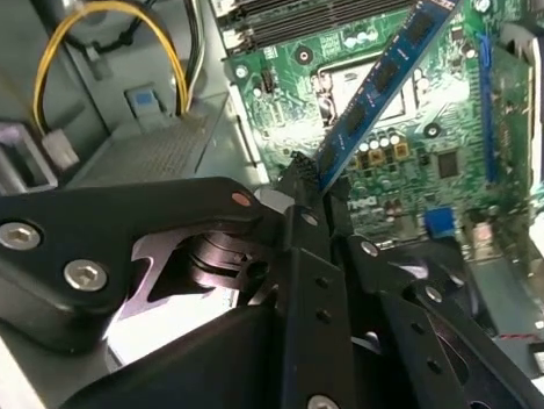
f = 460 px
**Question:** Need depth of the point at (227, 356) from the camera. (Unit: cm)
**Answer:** It's roughly 7.3 centimetres from the lens.

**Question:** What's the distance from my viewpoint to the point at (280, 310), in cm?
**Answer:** Approximately 8.4 centimetres.

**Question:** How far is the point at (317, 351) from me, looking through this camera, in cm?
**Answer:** That's 7.3 centimetres.

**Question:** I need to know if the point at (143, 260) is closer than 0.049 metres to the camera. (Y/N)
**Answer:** N

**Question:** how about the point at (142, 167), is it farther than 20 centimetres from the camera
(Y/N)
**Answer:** Y

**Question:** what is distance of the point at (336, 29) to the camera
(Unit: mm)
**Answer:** Around 295 millimetres.

